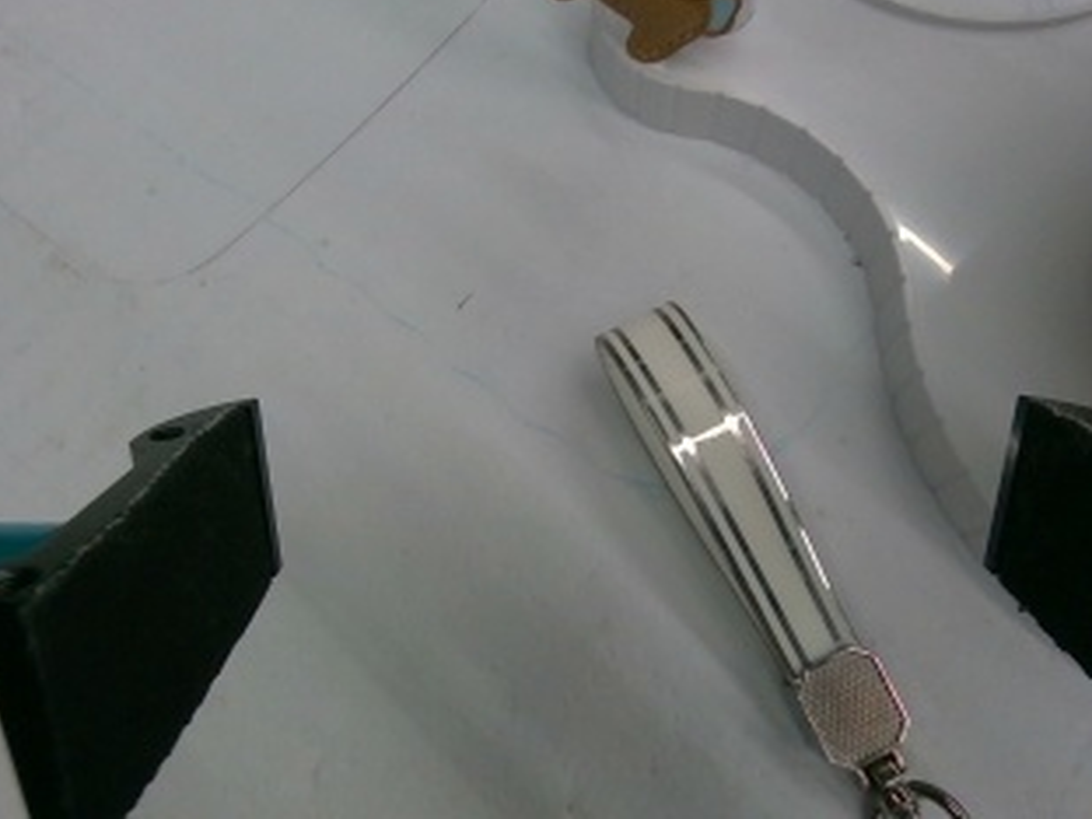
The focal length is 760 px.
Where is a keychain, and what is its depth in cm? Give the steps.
Location: (677, 393)
Opposite edges: (742, 599), (816, 558)
Apparent span = sqrt((816 - 742)^2 + (599 - 558)^2) = 85 px
Actual span: about 1.5 cm
Distance = focal length * actual span / apparent span = 760 * 1.5 / 85 = 13.4 cm
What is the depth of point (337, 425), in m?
0.165
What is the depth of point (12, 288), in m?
0.182
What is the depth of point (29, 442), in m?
0.167
